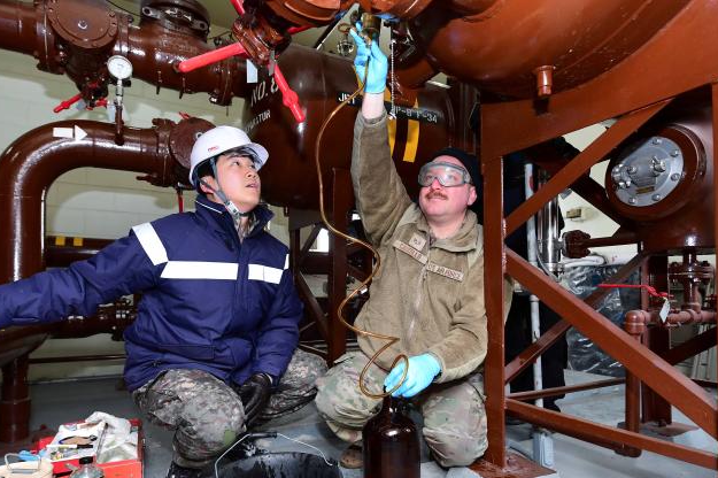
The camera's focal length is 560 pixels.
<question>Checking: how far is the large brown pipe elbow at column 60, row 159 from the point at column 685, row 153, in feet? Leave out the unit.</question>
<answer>7.1</answer>
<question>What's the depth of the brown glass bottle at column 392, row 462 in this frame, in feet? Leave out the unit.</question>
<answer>4.9</answer>
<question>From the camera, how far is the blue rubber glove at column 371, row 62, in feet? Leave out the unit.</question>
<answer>5.1</answer>
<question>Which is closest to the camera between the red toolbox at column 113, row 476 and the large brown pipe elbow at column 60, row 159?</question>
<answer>red toolbox</answer>
